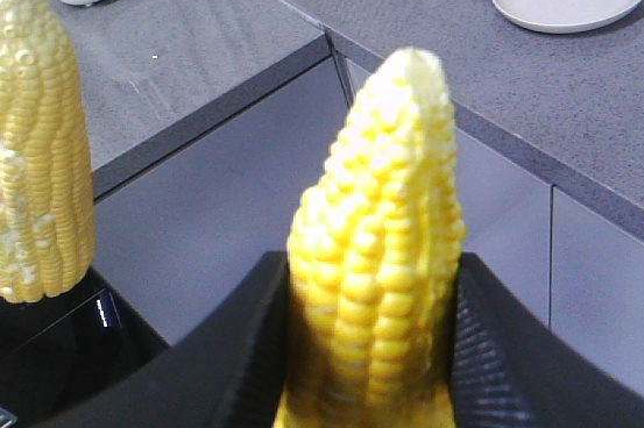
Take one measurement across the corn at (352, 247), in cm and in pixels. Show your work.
Real span ~ 3.3 cm
Edge pixels: (288, 245), (460, 252)
Apparent span = sqrt((460 - 288)**2 + (252 - 245)**2) = 172 px
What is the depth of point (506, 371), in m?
0.08
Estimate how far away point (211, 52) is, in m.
0.89
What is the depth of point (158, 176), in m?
0.80
